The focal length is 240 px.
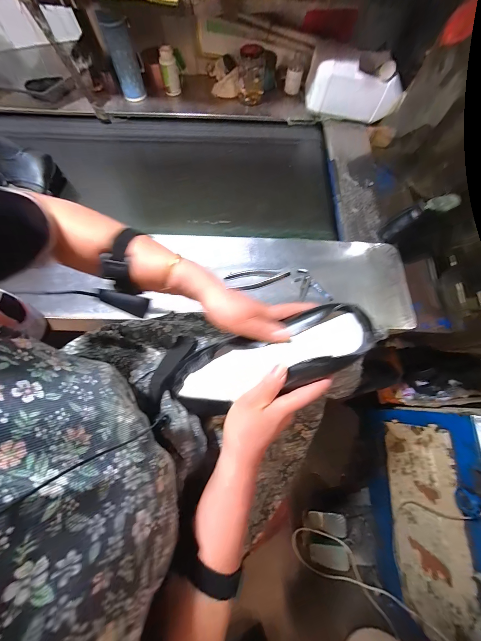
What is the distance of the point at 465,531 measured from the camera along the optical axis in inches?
23.55

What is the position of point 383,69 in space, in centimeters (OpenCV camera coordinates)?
(40.3, -71.1, 68.9)

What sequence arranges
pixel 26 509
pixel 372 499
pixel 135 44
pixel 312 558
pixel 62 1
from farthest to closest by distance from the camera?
1. pixel 372 499
2. pixel 312 558
3. pixel 135 44
4. pixel 62 1
5. pixel 26 509

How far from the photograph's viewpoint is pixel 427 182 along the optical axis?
28.76 inches

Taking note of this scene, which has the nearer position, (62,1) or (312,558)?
(62,1)

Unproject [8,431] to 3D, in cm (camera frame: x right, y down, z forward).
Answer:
(-13.5, 6.5, 14.1)

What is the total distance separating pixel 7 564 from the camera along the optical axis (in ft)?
0.373

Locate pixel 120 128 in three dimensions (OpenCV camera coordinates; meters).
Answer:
(-0.390, -0.624, 0.791)

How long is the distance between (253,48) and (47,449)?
105.3 centimetres

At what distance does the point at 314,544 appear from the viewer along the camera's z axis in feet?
3.197

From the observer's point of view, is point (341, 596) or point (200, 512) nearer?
point (200, 512)

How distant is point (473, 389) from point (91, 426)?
1.216m

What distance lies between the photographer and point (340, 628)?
1.001m

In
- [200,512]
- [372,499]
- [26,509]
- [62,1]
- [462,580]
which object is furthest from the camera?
[372,499]

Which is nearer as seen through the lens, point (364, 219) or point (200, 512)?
point (200, 512)

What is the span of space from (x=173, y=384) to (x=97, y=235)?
209 mm

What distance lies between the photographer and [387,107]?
750 mm

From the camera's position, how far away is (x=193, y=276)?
29.2cm

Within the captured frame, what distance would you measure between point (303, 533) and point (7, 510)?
4.043 feet

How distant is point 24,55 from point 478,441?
1729mm

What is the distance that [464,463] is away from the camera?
0.614 m

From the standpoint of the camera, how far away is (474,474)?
59.6 centimetres

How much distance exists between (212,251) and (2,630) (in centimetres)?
58.3
